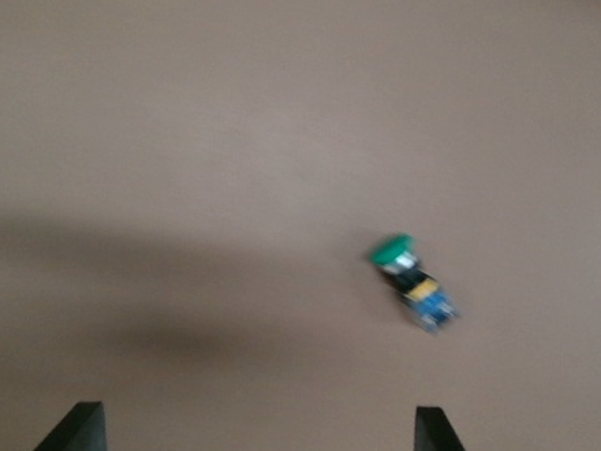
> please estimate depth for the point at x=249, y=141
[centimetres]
43.1 centimeters
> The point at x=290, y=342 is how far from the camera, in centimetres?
44.6 centimeters
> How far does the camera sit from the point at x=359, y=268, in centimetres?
45.1 centimeters
